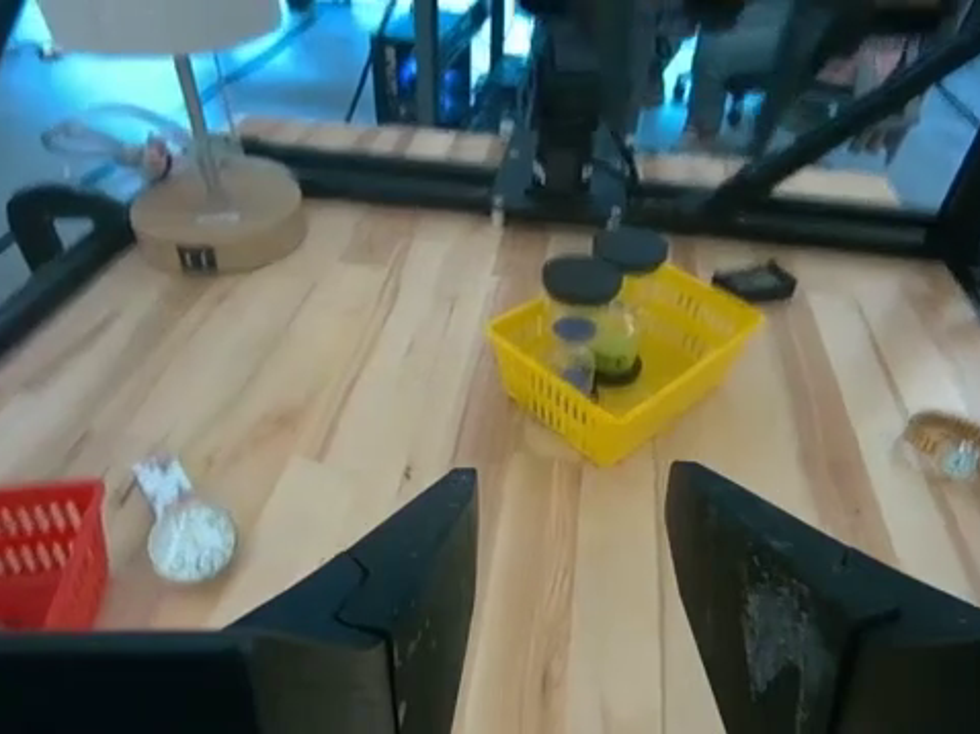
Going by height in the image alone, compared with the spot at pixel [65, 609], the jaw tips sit higher.
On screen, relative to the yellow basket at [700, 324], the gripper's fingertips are lower.
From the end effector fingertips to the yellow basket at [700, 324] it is 37.6 centimeters.
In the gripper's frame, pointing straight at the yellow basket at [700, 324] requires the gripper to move down.
